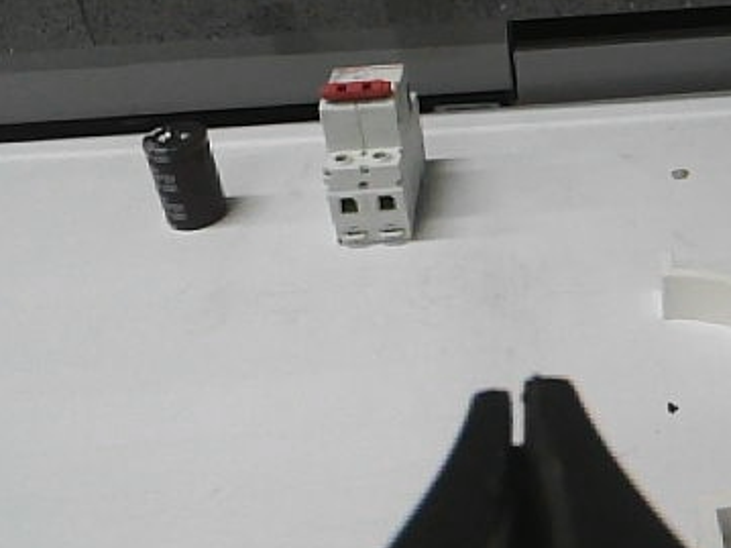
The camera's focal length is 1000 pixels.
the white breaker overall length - 8.3 centimetres.
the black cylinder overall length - 5.2 centimetres.
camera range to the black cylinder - 47.6 centimetres.
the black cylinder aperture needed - 2.8 centimetres.
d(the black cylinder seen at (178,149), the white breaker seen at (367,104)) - 9.8 centimetres.
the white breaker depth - 45.1 centimetres.
